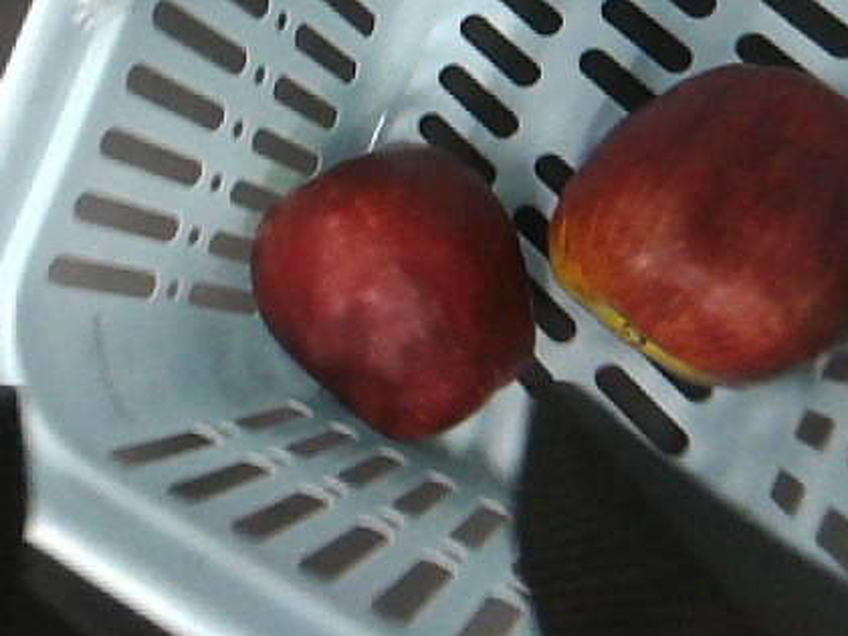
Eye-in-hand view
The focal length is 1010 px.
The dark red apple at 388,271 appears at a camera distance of 26 centimeters.
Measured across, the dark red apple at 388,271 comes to 7 centimeters.
